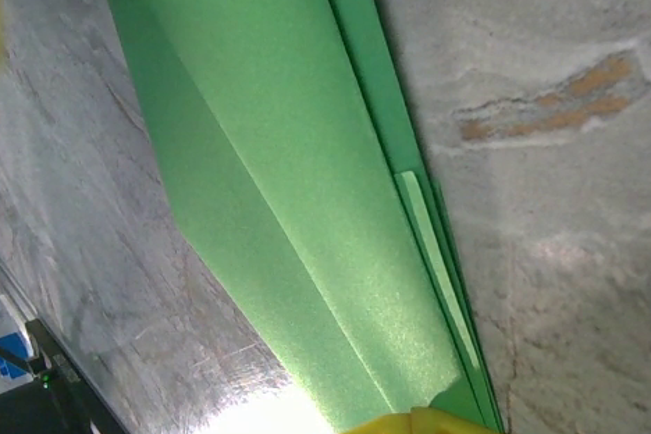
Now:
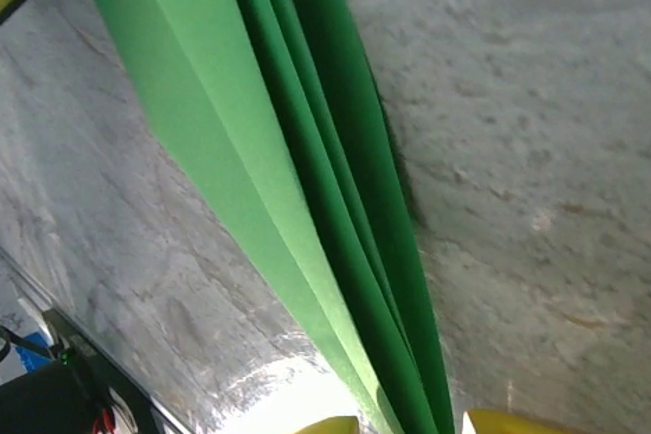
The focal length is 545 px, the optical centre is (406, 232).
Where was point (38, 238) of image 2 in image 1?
[32, 253]
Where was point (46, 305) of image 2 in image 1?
[31, 314]
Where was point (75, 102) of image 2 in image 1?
[99, 157]
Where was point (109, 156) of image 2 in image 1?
[130, 222]
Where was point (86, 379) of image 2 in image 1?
[67, 406]
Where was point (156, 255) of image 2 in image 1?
[169, 331]
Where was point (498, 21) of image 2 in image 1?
out of view
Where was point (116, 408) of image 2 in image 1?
out of view
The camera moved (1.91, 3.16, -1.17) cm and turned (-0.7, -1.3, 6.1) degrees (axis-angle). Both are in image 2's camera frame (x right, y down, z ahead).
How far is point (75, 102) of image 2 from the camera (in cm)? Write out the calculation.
Same point in image 1: (99, 157)
Lens distortion: small
Without the rotation = (99, 157) rotated by (0.7, 1.3, -6.1) degrees = (108, 183)
Parallax in y = 183 - 102 = 81 px
Pixels from centre = 183 - 232 = -49 px
Depth = (focal length · move down - pixels from centre · move ahead) / parallax = (545 · 3.16 - (-49) · (-1.17)) / 81 = (1722.2 - 57.33) / 81 = 1664.87 / 81 = 20.6 cm
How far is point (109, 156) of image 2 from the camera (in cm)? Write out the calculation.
Same point in image 1: (130, 222)
Lens distortion: small
Without the rotation = (130, 222) rotated by (0.7, 1.3, -6.1) degrees = (145, 244)
Parallax in y = 244 - 156 = 88 px
Pixels from centre = 244 - 232 = 12 px
Depth = (focal length · move down - pixels from centre · move ahead) / parallax = (545 · 3.16 - 12 · (-1.17)) / 88 = (1722.2 - (-14.04)) / 88 = 1736.24 / 88 = 19.7 cm
